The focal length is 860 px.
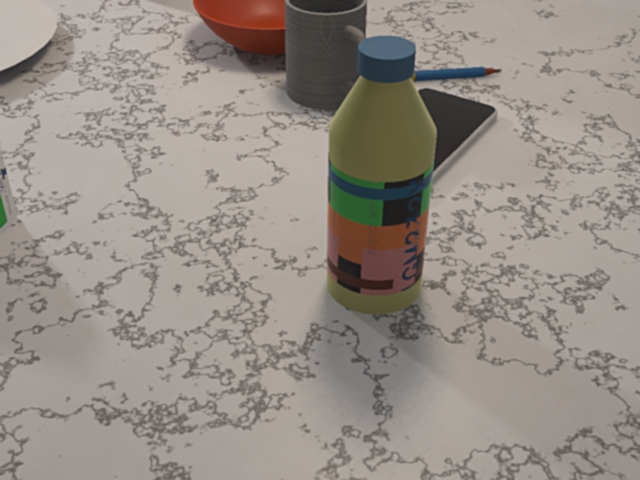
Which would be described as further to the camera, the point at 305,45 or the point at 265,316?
the point at 305,45

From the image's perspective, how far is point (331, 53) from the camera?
0.692 m

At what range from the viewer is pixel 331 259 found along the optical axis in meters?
0.512

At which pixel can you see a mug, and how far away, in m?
[323, 50], 0.690 m

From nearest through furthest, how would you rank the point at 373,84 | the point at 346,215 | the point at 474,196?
the point at 373,84 → the point at 346,215 → the point at 474,196

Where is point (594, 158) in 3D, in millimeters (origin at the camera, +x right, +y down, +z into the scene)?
(212, -63, 661)

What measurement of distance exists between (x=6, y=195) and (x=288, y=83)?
0.262 metres

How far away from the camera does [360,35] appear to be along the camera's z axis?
66.9 cm

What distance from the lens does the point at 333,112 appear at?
718 mm

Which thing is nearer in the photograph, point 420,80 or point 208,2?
point 420,80

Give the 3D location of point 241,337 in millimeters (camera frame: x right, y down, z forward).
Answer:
(-46, 57, 498)

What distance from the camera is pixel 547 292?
53.2 centimetres

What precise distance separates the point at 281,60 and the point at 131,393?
0.424m

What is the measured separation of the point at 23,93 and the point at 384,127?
420 millimetres

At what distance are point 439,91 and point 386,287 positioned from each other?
0.931 feet

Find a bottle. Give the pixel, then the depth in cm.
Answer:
(379, 183), 45.9 cm

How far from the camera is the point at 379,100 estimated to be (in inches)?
17.51

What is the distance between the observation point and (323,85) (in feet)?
2.325

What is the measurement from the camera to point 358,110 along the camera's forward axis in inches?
17.74
